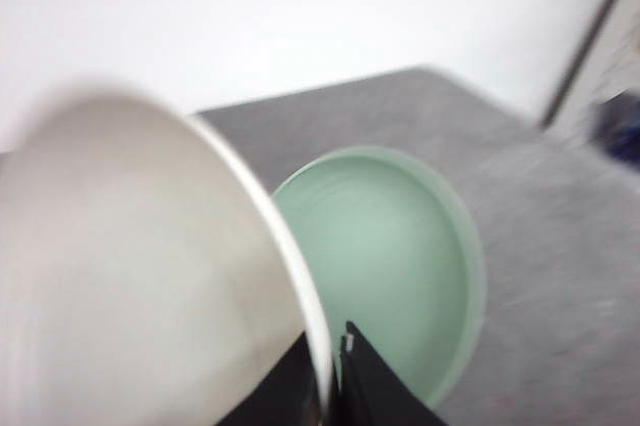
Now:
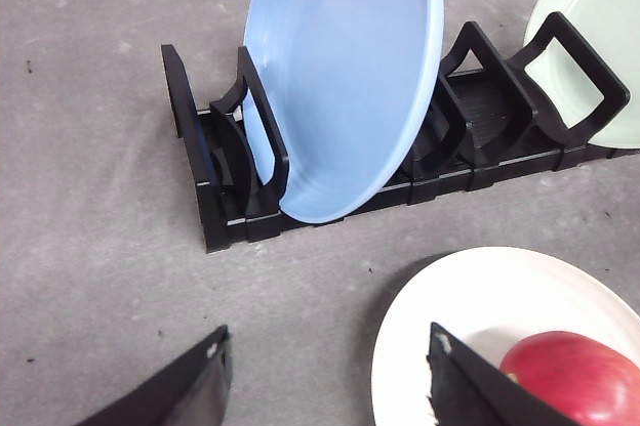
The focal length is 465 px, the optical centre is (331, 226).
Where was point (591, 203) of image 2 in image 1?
out of view
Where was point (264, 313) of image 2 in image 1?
out of view
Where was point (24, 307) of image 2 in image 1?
out of view
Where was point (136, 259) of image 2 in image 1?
out of view
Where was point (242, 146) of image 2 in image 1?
out of view
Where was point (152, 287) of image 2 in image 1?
out of view
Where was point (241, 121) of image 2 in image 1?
out of view
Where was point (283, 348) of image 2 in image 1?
out of view
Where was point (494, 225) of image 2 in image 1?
out of view
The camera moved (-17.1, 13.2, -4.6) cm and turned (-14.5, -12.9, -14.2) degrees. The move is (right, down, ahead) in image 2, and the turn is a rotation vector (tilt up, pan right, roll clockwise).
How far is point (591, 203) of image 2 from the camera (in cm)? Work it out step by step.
In image 1: out of view, so can't triangulate
Depth ≈ 40.4 cm
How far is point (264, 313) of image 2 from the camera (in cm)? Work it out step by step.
In image 1: out of view, so can't triangulate
Depth ≈ 31.3 cm
